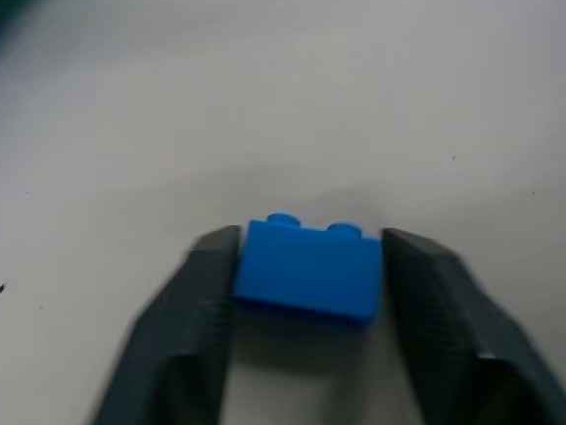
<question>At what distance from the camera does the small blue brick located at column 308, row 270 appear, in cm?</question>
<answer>approximately 8.9 centimeters</answer>
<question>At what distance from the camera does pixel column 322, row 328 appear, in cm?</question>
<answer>approximately 9.0 centimeters</answer>
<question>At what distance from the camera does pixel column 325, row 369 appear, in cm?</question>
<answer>approximately 8.8 centimeters</answer>
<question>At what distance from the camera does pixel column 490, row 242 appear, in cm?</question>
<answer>approximately 9.8 centimeters</answer>
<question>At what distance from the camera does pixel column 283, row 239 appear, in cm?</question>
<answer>approximately 9.3 centimeters</answer>
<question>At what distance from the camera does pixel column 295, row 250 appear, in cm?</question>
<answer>approximately 9.1 centimeters</answer>
